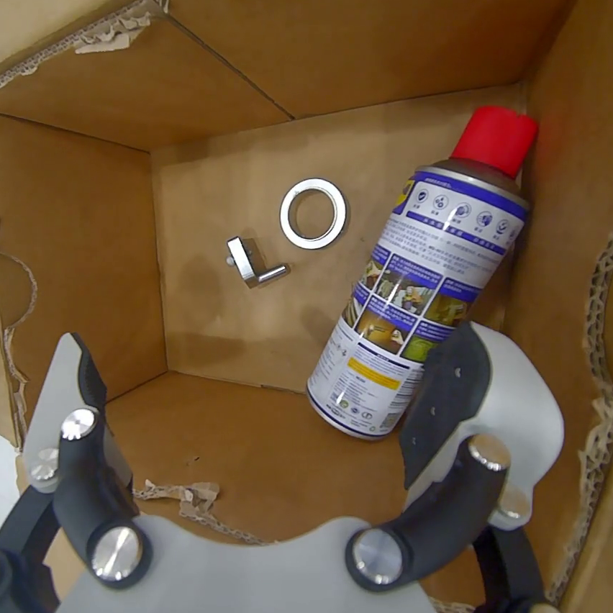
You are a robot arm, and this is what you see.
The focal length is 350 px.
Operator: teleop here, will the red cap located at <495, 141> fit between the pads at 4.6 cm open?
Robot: Yes.
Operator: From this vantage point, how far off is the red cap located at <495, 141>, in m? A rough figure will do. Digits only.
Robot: 0.16
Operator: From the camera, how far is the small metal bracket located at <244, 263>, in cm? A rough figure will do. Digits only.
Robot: 27
